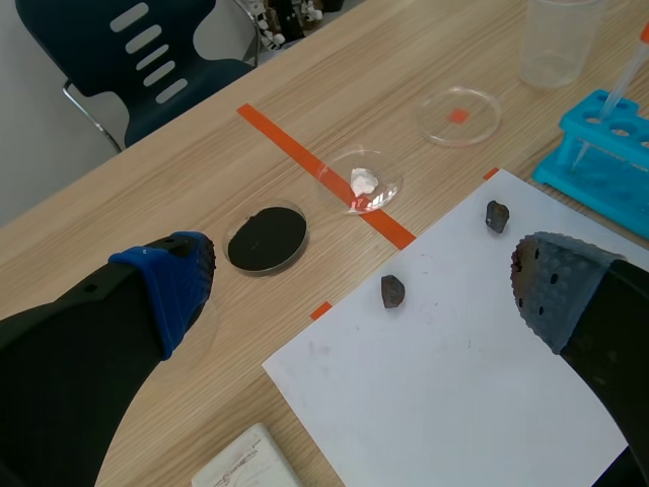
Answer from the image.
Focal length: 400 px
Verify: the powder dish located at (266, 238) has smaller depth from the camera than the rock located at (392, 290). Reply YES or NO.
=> NO
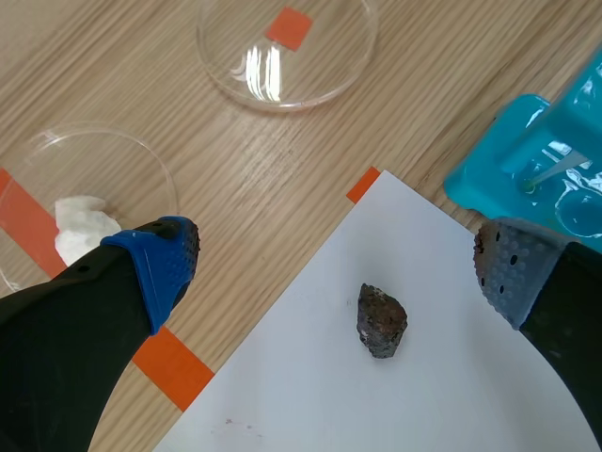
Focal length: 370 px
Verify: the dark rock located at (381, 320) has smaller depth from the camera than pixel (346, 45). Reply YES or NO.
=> YES
